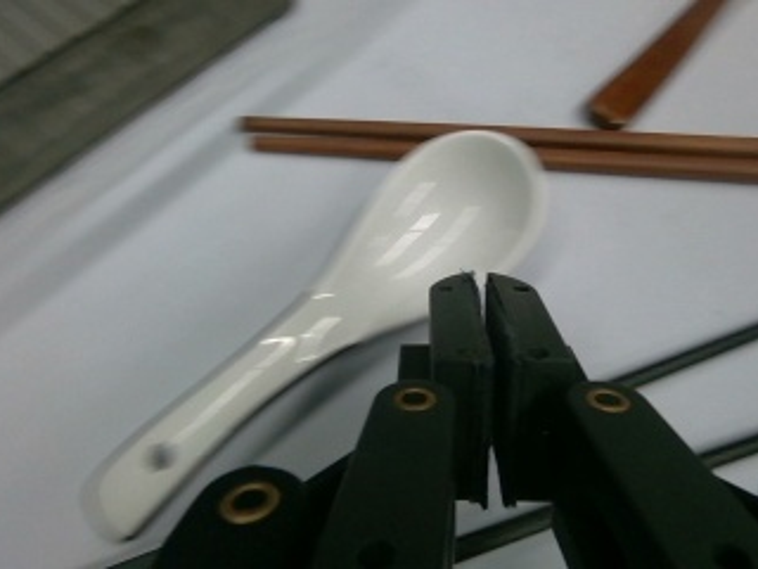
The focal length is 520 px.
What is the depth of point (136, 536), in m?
0.12
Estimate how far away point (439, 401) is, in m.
0.07
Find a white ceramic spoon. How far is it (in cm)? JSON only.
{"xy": [429, 224], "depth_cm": 14.0}
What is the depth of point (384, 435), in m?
0.06
